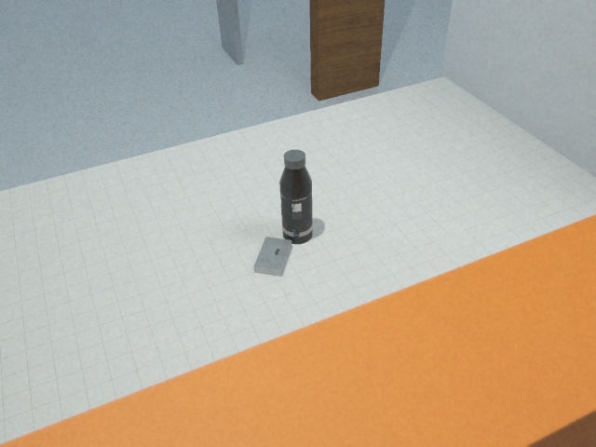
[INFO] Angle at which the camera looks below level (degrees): 41
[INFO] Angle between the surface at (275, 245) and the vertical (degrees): 88
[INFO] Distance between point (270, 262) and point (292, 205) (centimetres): 9
